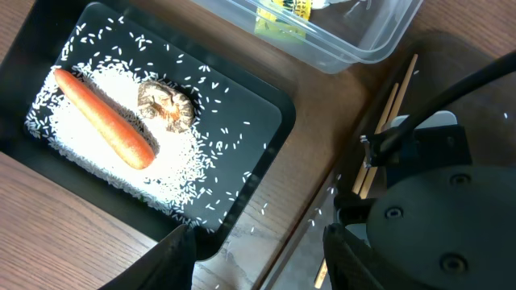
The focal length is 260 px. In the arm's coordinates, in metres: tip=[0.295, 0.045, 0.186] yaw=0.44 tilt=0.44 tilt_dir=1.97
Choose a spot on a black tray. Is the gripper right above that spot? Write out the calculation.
Black tray: at (56, 14)
Spot straight below the gripper: (255, 172)
Offset right in the image ≈ -0.206 m
Offset up in the image ≈ 0.164 m
Image right, in the arm's axes = (cos(yaw), sin(yaw)) = (cos(0.44), sin(0.44)) = (0.905, 0.426)
Image up, in the arm's axes = (-sin(yaw), cos(yaw)) = (-0.426, 0.905)
Move = offset right × image right + offset up × image up = -0.206 × (0.905, 0.426) + 0.164 × (-0.426, 0.905) = (-0.256, 0.061) m
New position = tip + move = (0.295, 0.045) + (-0.256, 0.061) = (0.039, 0.106) m
Length of the move = √((-0.256)² + 0.061²) = 0.263 m
Lined up (within 0.02 m)? 0.263 ≥ 0.02, so no
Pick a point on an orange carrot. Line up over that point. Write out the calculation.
Orange carrot: at (126, 141)
Spot straight below the gripper: (255, 172)
Offset right in the image ≈ -0.130 m
Offset up in the image ≈ 0.035 m
Image right, in the arm's axes = (cos(yaw), sin(yaw)) = (cos(0.44), sin(0.44)) = (0.905, 0.426)
Image up, in the arm's axes = (-sin(yaw), cos(yaw)) = (-0.426, 0.905)
Move = offset right × image right + offset up × image up = -0.130 × (0.905, 0.426) + 0.035 × (-0.426, 0.905) = (-0.133, -0.024) m
New position = tip + move = (0.295, 0.045) + (-0.133, -0.024) = (0.162, 0.021) m
Length of the move = √((-0.133)² + (-0.024)²) = 0.135 m
Lined up before moving (within 0.02 m)? 0.135 ≥ 0.02, so no
